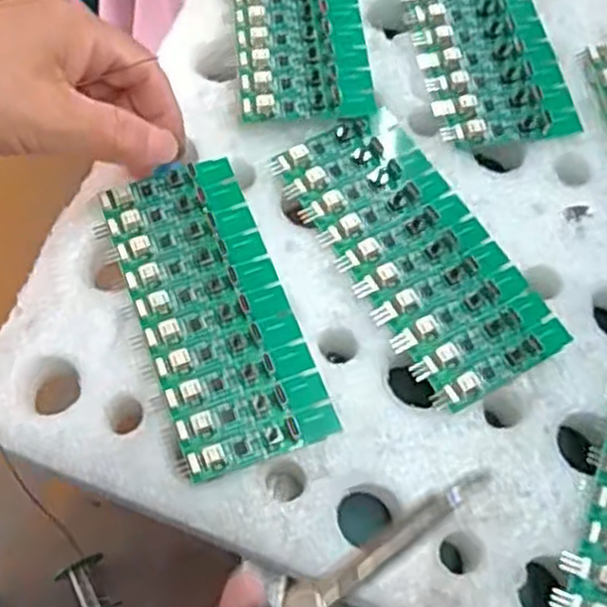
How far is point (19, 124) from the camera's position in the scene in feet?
0.90

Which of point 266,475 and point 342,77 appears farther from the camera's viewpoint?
point 342,77

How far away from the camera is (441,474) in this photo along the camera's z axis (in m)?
0.31

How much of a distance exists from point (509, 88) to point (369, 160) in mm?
80

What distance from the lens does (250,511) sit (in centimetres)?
29.3

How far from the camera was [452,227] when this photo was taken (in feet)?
1.14

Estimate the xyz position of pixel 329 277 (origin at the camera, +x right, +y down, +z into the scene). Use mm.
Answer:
(10, -11, 337)

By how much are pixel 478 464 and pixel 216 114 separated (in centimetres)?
19.5

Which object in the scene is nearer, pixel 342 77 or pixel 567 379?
pixel 567 379

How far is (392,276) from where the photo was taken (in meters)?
0.33

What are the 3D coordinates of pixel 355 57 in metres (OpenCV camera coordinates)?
(0.023, -0.118, 0.379)

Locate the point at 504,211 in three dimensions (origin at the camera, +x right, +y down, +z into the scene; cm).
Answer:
(8.8, -4.1, 35.9)

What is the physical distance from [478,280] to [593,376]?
0.06m

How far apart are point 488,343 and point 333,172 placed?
0.10m

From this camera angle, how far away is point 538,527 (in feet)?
0.99

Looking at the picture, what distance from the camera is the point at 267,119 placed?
1.181 ft

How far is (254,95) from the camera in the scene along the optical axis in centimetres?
35.9

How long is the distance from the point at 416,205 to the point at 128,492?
175 millimetres

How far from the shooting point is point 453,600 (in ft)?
0.94

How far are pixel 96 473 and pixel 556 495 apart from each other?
178 millimetres
